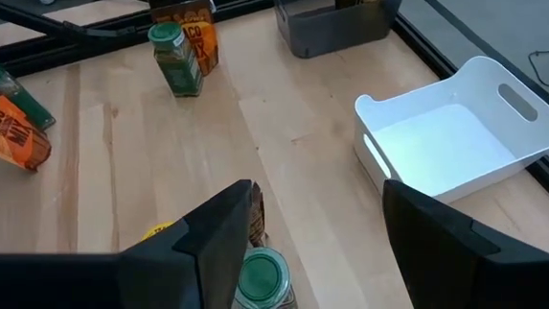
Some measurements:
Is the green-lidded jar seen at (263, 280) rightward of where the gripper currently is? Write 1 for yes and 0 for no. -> 0
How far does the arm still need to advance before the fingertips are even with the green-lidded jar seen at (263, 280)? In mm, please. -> Roughly 79 mm ahead of the tips.
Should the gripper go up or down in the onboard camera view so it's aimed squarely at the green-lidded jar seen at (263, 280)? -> Down.
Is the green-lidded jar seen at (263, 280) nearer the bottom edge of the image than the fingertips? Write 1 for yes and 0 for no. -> 1.
